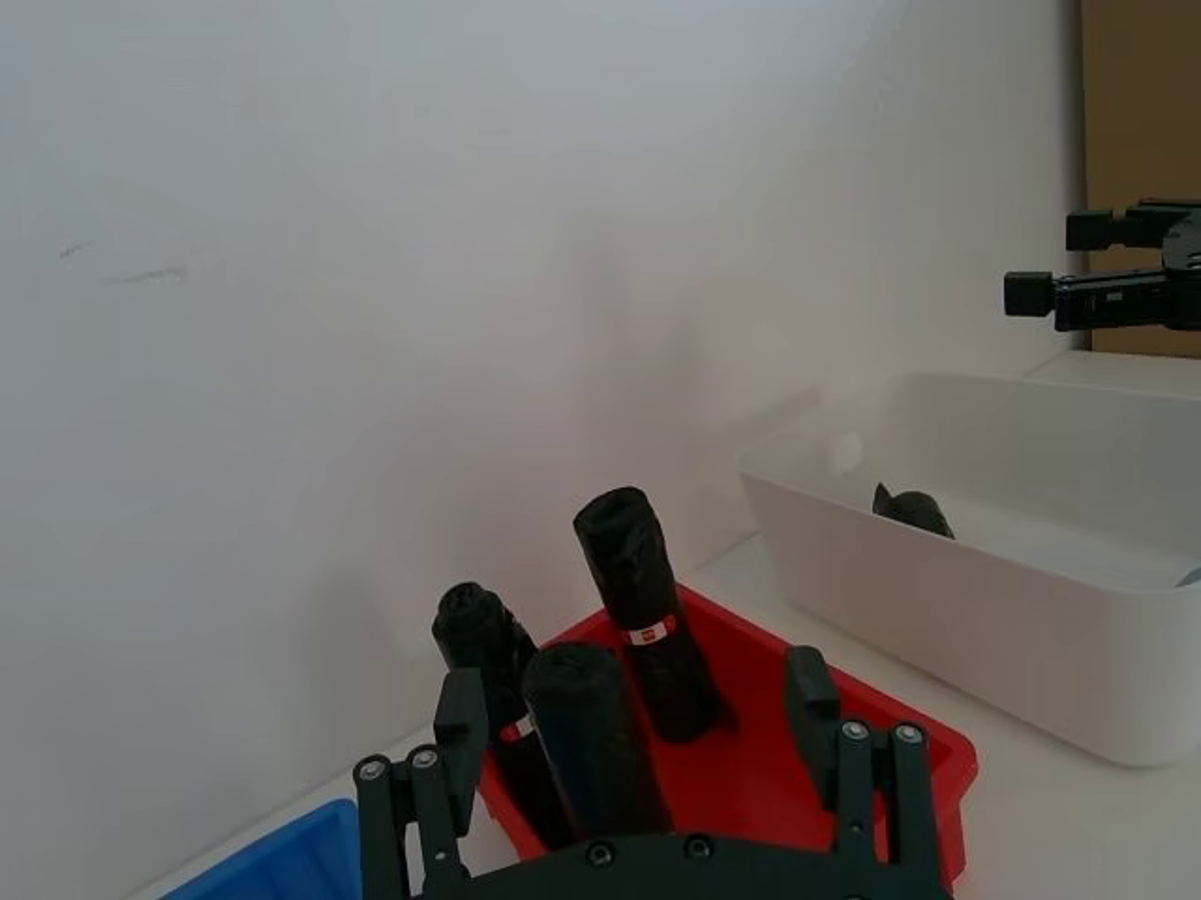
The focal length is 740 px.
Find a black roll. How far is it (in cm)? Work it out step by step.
Position in the image: (620, 533)
Edge pixels: (618, 627), (679, 604)
Span in pixels = √((679 - 618)² + (627 - 604)²) = 65 px
Physical span ≈ 3.7 cm
Distance from the camera = focal length × physical span / span in pixels = 740 × 3.7 / 65 = 42.1 cm
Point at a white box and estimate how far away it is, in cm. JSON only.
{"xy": [1053, 614], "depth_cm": 33.1}
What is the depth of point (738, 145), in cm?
58.4
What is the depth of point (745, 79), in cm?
57.6
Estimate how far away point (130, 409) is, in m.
0.420
